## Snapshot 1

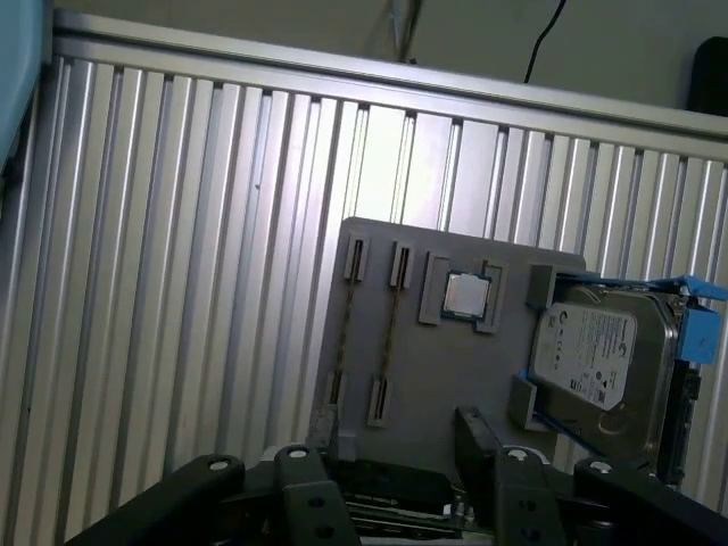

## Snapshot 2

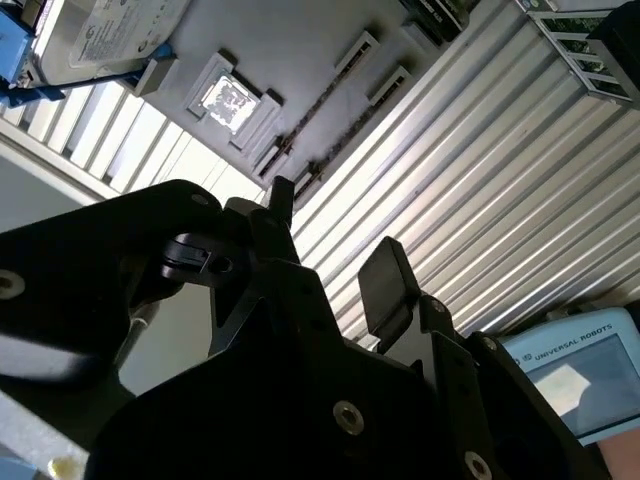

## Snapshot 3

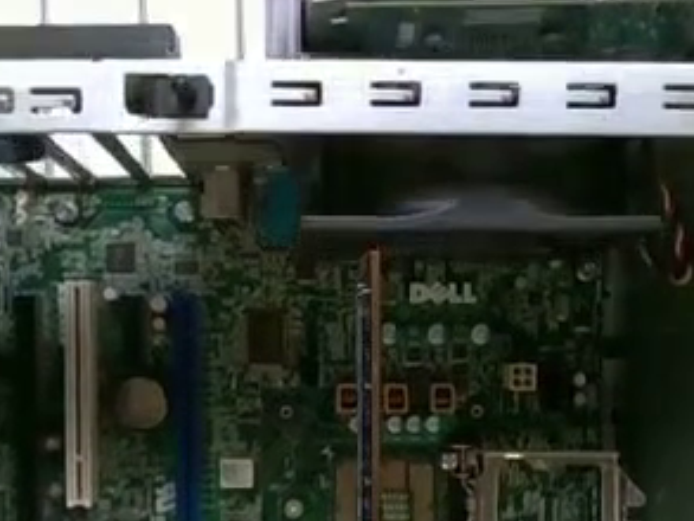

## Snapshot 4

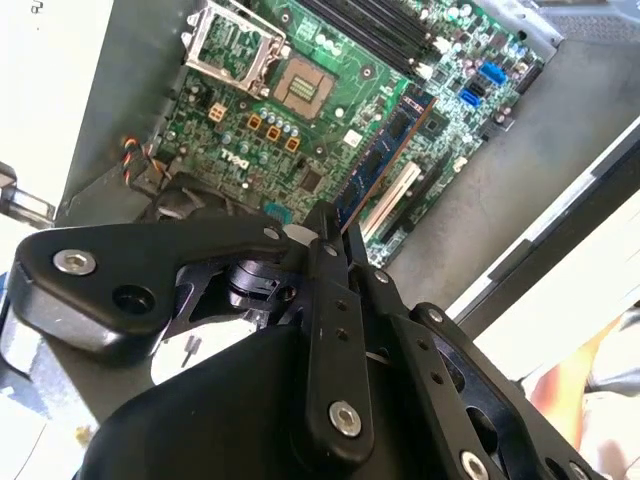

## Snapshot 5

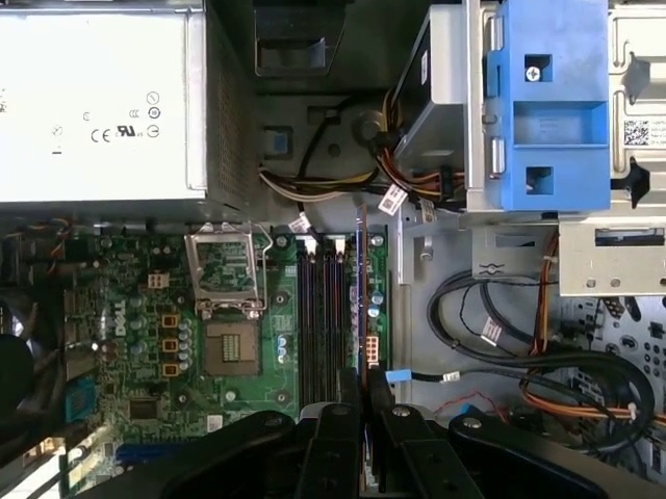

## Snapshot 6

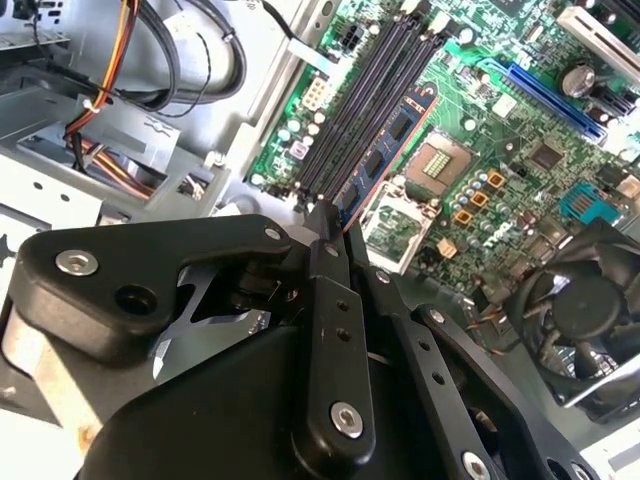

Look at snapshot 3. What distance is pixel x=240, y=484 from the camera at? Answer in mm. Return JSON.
{"result_mm": 359}

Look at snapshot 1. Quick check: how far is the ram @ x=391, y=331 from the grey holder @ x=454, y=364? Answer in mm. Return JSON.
{"result_mm": 59}

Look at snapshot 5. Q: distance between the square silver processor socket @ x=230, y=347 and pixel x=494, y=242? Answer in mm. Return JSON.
{"result_mm": 203}

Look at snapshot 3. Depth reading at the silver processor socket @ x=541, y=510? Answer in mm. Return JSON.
{"result_mm": 365}

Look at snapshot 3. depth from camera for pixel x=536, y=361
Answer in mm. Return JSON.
{"result_mm": 370}

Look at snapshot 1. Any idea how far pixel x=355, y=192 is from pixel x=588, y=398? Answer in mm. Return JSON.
{"result_mm": 226}

